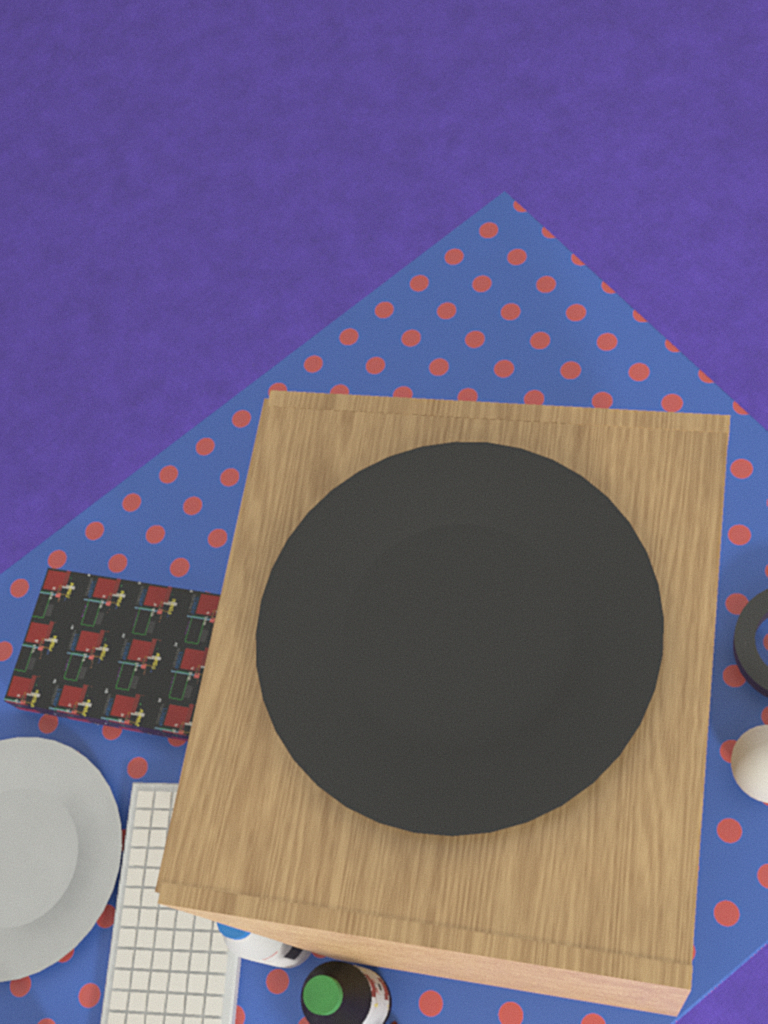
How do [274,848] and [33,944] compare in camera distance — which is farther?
[33,944]

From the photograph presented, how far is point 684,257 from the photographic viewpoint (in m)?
2.426

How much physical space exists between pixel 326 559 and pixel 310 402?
0.409 ft

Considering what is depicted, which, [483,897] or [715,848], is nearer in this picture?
[483,897]

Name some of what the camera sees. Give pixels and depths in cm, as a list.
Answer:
- plate (459,638): 78.5 cm

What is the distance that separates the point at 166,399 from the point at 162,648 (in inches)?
50.85

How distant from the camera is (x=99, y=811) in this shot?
1277 mm

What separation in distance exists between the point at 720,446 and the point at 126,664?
2.390 feet

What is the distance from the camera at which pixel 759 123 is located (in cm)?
251.4

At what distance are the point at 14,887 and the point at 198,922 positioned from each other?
0.206 m

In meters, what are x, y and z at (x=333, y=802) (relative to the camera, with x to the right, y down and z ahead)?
(-0.031, 0.177, 0.764)

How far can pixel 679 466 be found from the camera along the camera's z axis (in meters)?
0.806

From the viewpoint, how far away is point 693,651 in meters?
0.757

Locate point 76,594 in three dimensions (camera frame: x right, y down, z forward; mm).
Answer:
(-332, 89, 1355)

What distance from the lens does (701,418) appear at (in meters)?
0.816

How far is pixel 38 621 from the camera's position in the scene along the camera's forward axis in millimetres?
1351

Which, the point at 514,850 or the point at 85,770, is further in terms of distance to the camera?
the point at 85,770

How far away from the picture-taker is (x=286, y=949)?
111.9 cm
